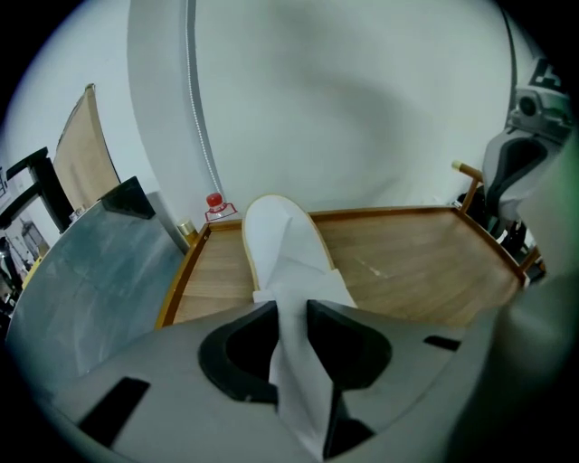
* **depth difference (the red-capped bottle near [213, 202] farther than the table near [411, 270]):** 112 millimetres.
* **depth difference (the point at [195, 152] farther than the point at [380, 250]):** 53 millimetres.
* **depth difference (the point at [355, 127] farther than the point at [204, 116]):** 52 millimetres.
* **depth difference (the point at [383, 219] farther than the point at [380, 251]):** 59 millimetres.
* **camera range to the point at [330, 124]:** 266 millimetres.
